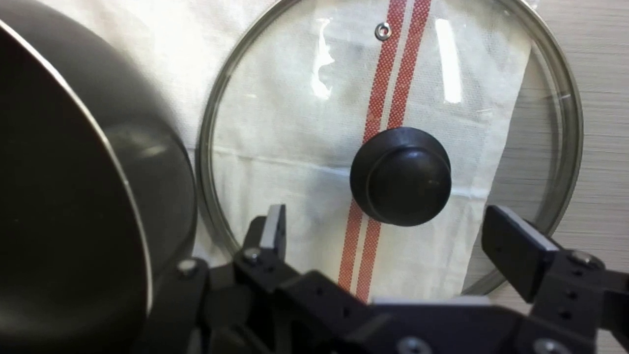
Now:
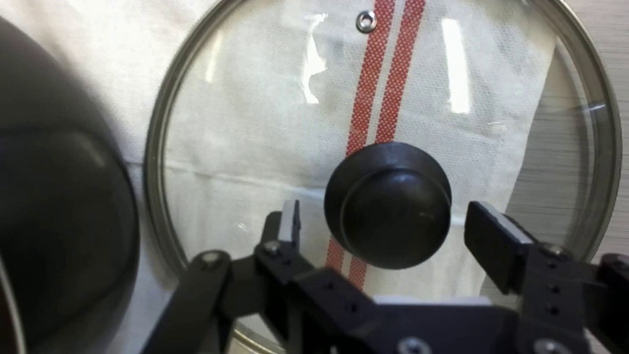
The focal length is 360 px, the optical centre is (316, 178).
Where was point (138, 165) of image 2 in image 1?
[192, 150]
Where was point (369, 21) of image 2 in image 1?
[385, 31]
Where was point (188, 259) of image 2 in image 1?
[232, 229]
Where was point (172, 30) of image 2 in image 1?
[220, 37]
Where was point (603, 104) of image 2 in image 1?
[569, 94]
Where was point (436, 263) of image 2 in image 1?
[437, 227]
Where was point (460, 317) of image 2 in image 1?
on the gripper
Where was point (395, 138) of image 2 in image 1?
[403, 124]
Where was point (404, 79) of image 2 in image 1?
[410, 76]
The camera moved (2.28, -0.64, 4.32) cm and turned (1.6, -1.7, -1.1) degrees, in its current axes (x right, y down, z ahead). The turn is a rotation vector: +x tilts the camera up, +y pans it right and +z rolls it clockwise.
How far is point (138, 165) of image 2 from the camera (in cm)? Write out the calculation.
Match in image 1: (192, 150)
Lens distortion: small
Without the rotation = (192, 150) rotated by (-1.6, 1.7, 1.1) degrees = (205, 158)
Shift in x = 205 - 138 = 67 px
Pixels from centre = 205 - 316 = -111 px
Depth = (focal length × move right - pixels from centre × move ahead) / shift = (360 × 2.28 - (-111) × 4.32) / 67 = (820.8 - (-479.52)) / 67 = 1300.32 / 67 = 19.4 cm
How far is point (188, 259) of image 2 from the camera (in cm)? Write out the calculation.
Match in image 1: (232, 229)
Lens distortion: small
Without the rotation = (232, 229) rotated by (-1.6, 1.7, 1.1) degrees = (242, 237)
Shift in x = 242 - 188 = 54 px
Pixels from centre = 242 - 316 = -74 px
Depth = (focal length × move right - pixels from centre × move ahead) / shift = (360 × 2.28 - (-74) × 4.32) / 54 = (820.8 - (-319.68)) / 54 = 1140.48 / 54 = 21.1 cm
